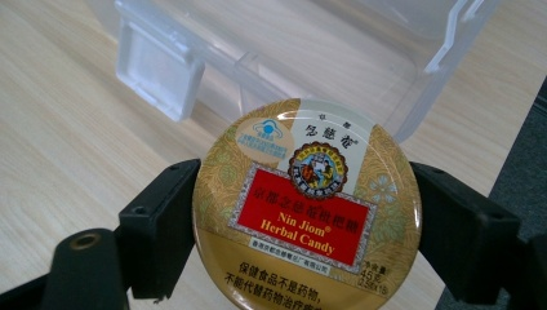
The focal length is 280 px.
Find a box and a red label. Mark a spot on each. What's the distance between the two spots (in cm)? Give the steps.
Box: pixel (367, 54), depth ≈ 29.2 cm
Red label: pixel (320, 225), depth ≈ 7.1 cm
Gap across the image ≈ 14.9 cm
Depth gap = 29.2 - 7.1 = 22.1 cm
Distance = √(gap across the image² + depth gap²) = √(14.9² + 22.1²) = 26.7 cm
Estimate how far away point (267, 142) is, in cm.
7.6
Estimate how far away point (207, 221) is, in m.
0.072
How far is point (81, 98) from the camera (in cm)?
26.1
